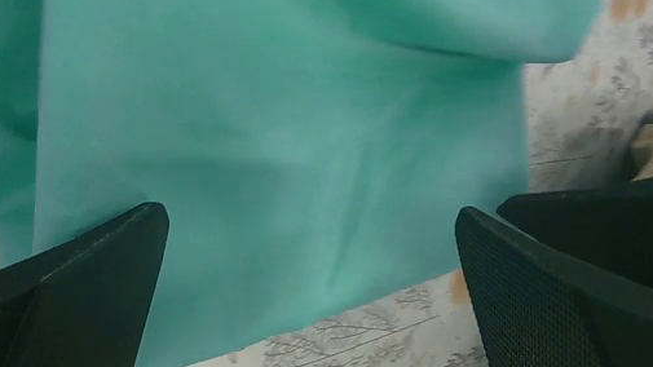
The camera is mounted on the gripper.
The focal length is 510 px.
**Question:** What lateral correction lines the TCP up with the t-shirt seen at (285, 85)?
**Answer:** Left by 9 mm.

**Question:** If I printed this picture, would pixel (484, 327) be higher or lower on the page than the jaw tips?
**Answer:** Lower.

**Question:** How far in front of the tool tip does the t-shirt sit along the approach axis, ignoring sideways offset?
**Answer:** About 60 mm.

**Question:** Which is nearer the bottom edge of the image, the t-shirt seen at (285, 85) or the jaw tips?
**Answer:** The jaw tips.

